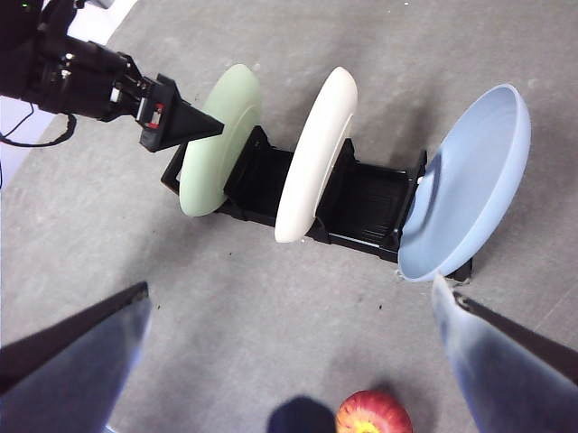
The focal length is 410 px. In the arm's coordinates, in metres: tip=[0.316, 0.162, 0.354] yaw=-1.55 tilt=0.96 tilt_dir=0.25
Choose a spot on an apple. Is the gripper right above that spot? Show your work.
Apple: pixel (375, 412)
Going straight down, the gripper lands at: (390, 402)
Error right in the image ≈ -0.014 m
Error up in the image ≈ -0.009 m
Image right, in the arm's axes = (cos(yaw), sin(yaw)) = (cos(-1.55), sin(-1.55)) = (0.021, -1.000)
Image up, in the arm's axes = (-sin(yaw), cos(yaw)) = (1.000, 0.021)
Move = error right × image right + error up × image up = -0.014 × (0.021, -1.000) + (-0.009) × (1.000, 0.021) = (-0.009, 0.014) m
Goal = tip + move = (0.316, 0.162) + (-0.009, 0.014) = (0.307, 0.176) m
Length of the move = √((-0.009)² + 0.014²) = 0.017 m
Lined up (within 0.02 m)? 0.017 < 0.02, so yes
